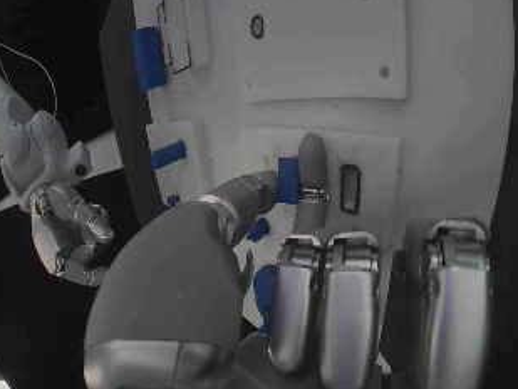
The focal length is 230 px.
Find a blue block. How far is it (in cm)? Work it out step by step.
Position in the image: (148, 52)
Edge pixels: (144, 27), (152, 87)
Apparent size = √((152 − 144)² + (87 − 27)²) = 61 px
Real size ≈ 5.8 cm
Distance = focal length × real size ÷ apparent size = 230 × 5.8 ÷ 61 = 21.9 cm
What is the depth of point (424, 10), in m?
0.07
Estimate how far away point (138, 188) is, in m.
0.53
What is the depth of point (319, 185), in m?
0.13
